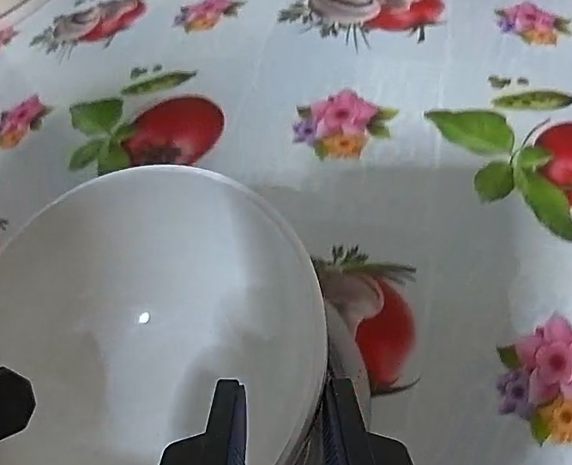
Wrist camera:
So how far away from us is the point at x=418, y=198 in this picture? approximately 253 millimeters
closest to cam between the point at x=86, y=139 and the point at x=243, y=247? the point at x=243, y=247
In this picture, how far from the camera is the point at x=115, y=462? approximately 153 millimeters
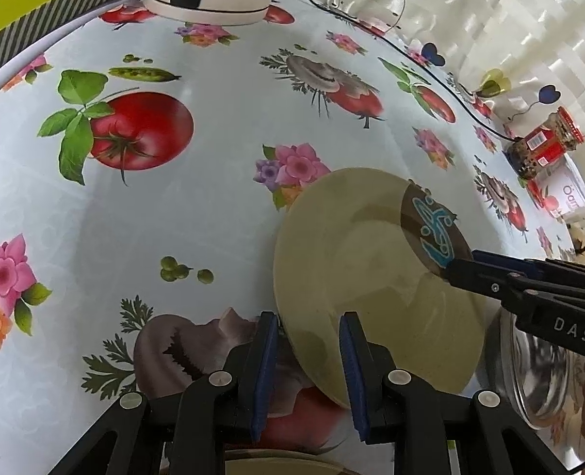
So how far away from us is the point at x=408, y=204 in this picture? approximately 176 millimeters
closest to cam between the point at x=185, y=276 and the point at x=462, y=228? the point at x=185, y=276
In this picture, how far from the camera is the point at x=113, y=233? approximately 124 millimeters
